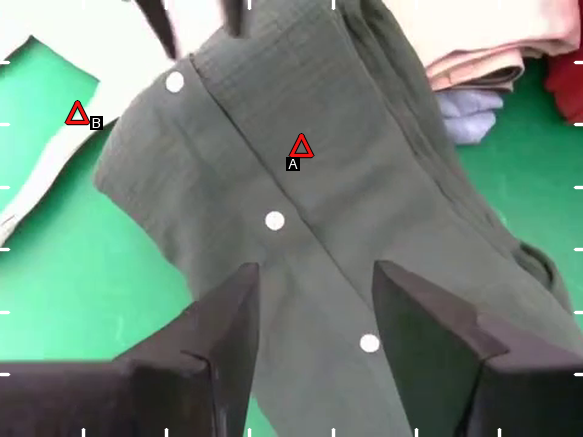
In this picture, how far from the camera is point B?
about 324 mm
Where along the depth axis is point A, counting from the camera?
about 239 mm
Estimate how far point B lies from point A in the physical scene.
about 210 mm
